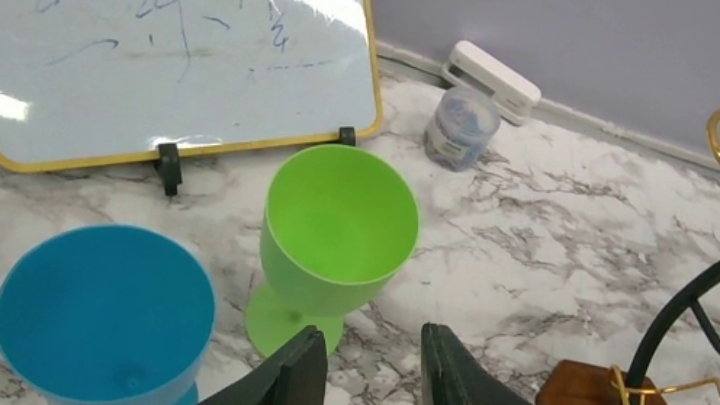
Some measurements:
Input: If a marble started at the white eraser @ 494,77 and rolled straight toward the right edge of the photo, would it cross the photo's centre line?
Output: no
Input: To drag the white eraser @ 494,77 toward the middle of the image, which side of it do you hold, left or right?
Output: left
